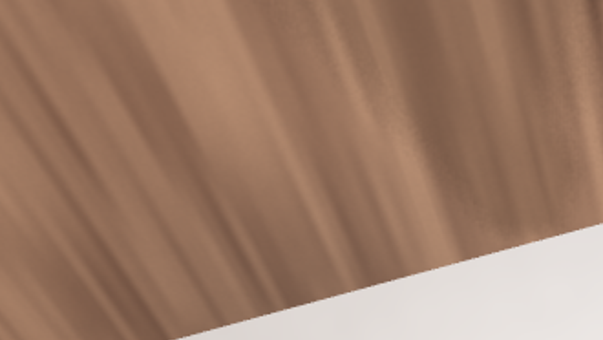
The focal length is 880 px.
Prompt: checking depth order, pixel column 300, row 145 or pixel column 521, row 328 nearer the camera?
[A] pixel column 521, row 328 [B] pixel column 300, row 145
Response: [B]

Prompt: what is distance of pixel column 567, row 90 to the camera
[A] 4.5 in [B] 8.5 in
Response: [A]

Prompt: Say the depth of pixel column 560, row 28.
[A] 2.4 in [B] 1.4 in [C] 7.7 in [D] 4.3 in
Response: [D]

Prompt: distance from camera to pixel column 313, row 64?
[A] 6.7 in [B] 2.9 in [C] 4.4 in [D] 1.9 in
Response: [C]

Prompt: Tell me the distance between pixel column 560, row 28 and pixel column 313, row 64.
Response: 1.2 in

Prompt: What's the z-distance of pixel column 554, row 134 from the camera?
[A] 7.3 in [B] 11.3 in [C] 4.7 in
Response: [C]

